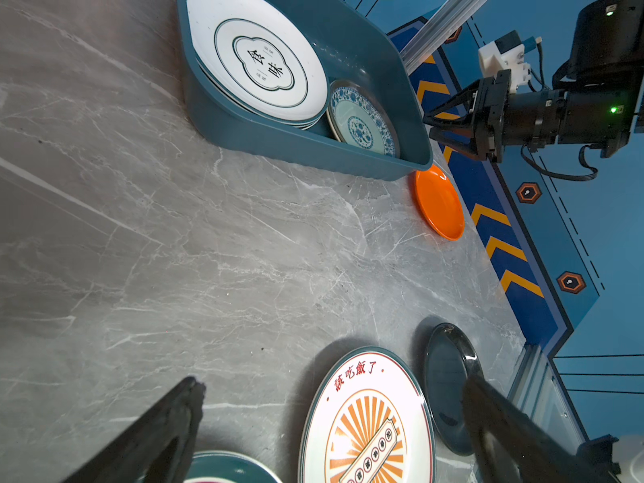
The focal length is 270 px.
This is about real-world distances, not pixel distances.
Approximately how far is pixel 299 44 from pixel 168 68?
176 millimetres

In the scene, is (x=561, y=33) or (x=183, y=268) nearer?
(x=183, y=268)

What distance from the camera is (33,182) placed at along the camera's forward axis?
19.3 cm

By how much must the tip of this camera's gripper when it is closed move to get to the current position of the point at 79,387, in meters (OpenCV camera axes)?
(-0.154, 0.036, 0.081)

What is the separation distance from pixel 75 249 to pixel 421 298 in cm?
39.4

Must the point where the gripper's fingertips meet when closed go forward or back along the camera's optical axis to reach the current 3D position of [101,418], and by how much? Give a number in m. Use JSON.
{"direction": "forward", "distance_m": 0.083}

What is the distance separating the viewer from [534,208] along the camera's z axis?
574 mm

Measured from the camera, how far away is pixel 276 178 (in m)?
0.315

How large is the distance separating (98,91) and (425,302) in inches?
17.42

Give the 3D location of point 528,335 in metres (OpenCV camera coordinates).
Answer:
(0.497, 0.209, 0.631)

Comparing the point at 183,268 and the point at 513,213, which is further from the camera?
the point at 513,213

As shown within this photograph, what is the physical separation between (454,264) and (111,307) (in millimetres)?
498

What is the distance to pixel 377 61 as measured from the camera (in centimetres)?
47.6

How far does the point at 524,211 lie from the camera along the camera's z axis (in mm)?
589

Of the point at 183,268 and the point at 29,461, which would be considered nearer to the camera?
the point at 29,461

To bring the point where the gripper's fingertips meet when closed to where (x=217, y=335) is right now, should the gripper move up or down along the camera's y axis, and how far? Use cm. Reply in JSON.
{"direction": "down", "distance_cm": 2.4}

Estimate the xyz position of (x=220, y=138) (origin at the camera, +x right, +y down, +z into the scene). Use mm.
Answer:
(-99, -95, 268)

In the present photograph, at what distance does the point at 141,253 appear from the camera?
0.710ft

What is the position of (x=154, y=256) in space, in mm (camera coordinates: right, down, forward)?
(-133, 11, 221)

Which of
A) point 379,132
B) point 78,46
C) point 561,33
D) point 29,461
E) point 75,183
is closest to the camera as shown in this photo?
point 29,461

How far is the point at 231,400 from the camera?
22.2 centimetres

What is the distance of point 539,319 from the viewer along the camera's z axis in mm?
610

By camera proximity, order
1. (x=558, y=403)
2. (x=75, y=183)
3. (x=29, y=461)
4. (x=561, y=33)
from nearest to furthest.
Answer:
(x=29, y=461) → (x=75, y=183) → (x=561, y=33) → (x=558, y=403)

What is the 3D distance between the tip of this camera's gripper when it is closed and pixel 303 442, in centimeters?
17.0

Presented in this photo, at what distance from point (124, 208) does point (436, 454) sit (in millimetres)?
423

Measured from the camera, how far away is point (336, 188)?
1.210 feet

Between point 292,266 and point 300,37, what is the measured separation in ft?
0.969
